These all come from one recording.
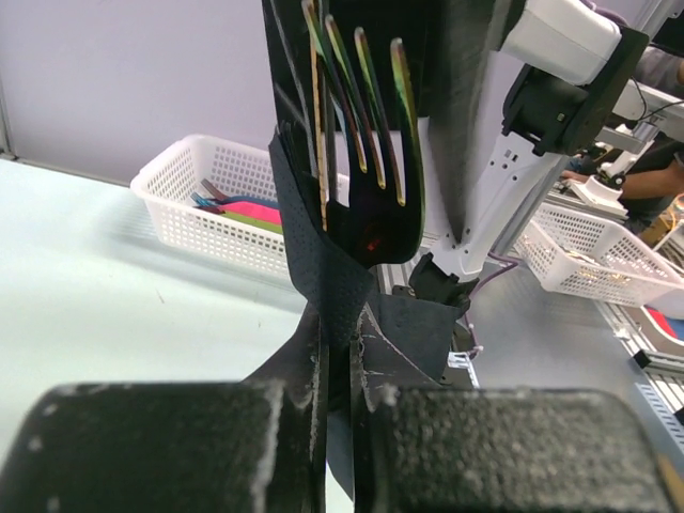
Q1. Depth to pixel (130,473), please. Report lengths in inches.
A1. 1.2 inches.

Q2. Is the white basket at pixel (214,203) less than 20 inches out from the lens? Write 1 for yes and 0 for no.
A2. 0

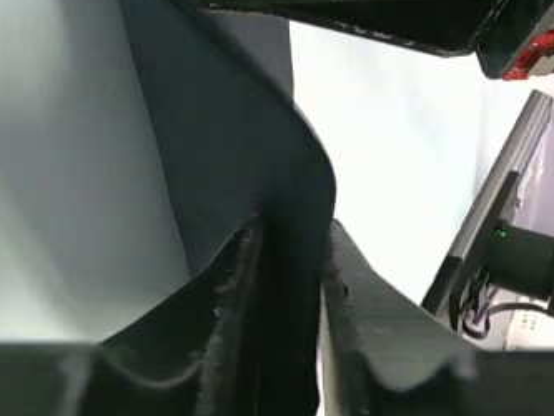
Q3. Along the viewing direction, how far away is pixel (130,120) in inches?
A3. 6.6 inches.

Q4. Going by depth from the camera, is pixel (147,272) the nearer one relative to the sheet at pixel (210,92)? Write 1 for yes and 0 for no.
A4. 0

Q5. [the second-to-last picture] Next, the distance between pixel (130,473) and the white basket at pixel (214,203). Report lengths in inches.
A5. 32.0 inches.

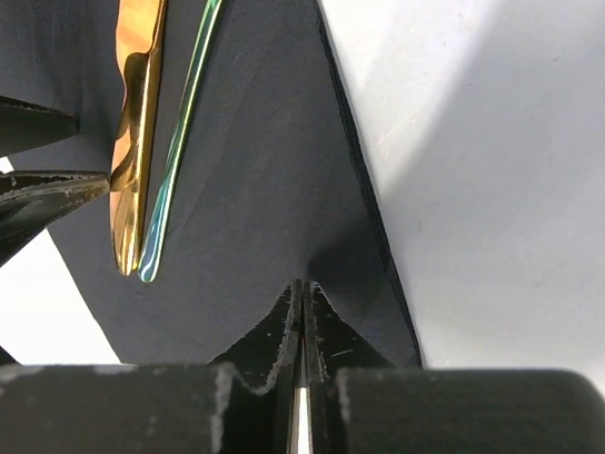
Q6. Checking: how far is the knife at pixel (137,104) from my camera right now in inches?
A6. 6.5 inches.

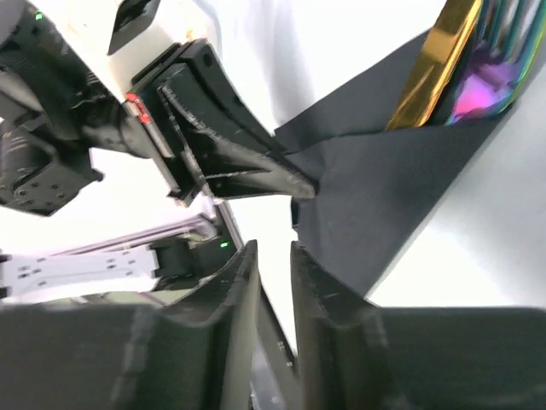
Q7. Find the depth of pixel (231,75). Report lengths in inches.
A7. 15.5 inches.

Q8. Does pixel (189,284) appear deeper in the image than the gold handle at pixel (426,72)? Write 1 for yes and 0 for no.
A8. 1

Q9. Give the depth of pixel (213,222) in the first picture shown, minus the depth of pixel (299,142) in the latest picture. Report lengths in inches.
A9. 14.1 inches.

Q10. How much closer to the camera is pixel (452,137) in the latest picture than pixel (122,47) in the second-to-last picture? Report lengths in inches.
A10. 1.0 inches.

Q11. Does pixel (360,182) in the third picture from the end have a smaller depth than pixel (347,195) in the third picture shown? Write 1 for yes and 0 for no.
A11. 0

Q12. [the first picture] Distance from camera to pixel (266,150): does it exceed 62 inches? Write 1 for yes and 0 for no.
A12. 0

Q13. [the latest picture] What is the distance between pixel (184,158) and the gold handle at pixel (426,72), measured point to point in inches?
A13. 6.7 inches.

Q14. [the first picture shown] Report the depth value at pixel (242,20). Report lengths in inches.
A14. 27.4 inches.

